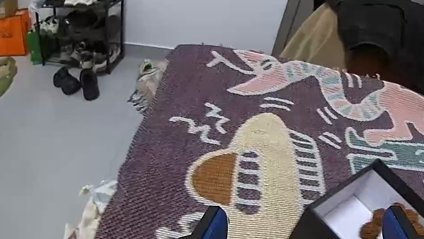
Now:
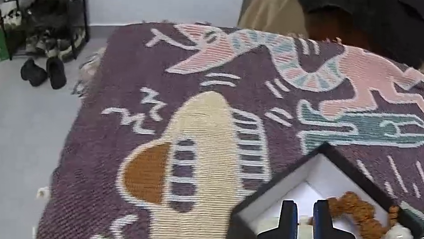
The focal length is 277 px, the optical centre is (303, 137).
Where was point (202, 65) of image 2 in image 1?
[259, 89]
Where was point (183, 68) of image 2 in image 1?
[243, 89]
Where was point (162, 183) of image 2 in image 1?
[229, 187]
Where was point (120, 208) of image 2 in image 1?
[189, 205]
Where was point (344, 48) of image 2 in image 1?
[384, 84]
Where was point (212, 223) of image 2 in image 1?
[275, 224]
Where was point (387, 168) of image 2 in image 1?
[422, 190]
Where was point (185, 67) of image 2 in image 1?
[245, 89]
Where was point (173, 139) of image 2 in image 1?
[238, 150]
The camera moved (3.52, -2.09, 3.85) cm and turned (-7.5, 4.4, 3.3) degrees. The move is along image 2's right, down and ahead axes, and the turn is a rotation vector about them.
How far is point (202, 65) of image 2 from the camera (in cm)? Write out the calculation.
Match in image 1: (259, 89)
Lens distortion: too large to triangulate
Depth ≈ 34.1 cm
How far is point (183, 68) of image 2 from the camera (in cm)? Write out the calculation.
Match in image 1: (243, 89)
Lens distortion: too large to triangulate
Depth ≈ 32.7 cm
